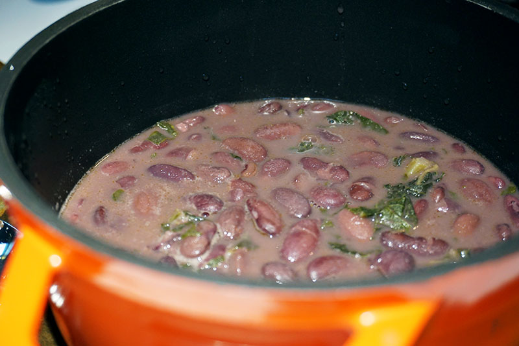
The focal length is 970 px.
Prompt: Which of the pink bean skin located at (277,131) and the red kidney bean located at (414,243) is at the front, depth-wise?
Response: The red kidney bean

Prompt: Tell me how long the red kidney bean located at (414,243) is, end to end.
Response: 22 millimetres

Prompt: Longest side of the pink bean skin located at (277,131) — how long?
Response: 17 millimetres

